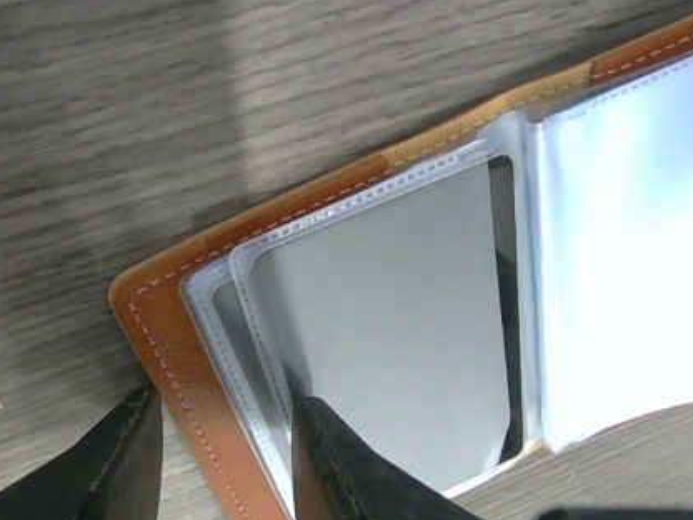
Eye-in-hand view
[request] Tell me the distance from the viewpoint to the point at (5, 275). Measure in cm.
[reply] 11.7 cm
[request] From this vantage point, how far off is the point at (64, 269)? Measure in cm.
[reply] 12.2 cm
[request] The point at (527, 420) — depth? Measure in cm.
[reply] 18.7 cm
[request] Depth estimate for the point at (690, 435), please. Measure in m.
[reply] 0.249 m
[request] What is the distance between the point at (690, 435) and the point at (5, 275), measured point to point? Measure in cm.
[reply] 22.2 cm
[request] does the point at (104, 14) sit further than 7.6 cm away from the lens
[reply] Yes
